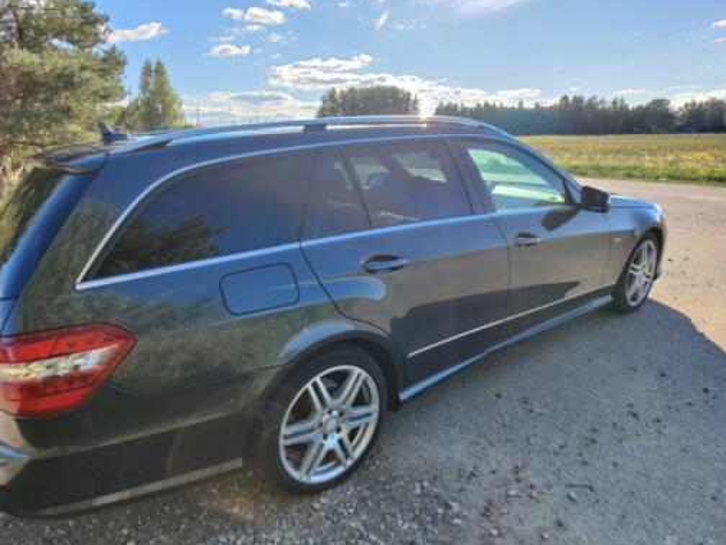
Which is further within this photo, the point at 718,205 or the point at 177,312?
the point at 718,205

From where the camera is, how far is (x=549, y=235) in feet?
11.6

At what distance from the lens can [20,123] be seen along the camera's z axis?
1082cm

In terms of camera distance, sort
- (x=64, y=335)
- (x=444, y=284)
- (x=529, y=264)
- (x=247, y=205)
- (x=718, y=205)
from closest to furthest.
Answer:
1. (x=64, y=335)
2. (x=247, y=205)
3. (x=444, y=284)
4. (x=529, y=264)
5. (x=718, y=205)

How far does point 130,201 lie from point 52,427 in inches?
33.1

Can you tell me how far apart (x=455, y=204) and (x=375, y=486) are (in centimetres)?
163

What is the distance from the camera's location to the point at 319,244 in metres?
2.33

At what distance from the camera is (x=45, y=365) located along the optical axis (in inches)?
65.0

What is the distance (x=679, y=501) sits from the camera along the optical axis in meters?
2.45

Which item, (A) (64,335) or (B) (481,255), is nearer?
(A) (64,335)

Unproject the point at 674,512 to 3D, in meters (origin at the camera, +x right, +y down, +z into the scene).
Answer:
(1.39, 1.07, 2.38)

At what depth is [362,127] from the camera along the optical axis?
2.77 meters

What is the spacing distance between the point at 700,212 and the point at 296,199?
1042cm

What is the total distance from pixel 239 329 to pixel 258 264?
28 centimetres

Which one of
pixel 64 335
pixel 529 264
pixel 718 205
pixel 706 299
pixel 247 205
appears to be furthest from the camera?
pixel 718 205

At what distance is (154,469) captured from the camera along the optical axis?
192cm

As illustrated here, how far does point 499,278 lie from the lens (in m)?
3.17

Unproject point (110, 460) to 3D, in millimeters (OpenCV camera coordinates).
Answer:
(-930, 691, 1815)

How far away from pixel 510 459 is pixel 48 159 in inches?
106

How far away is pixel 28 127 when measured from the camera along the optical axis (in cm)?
1090

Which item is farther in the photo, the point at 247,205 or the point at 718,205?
the point at 718,205

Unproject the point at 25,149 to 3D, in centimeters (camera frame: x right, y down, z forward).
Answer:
(-823, -300, 1197)

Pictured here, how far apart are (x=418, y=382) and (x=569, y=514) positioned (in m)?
0.94
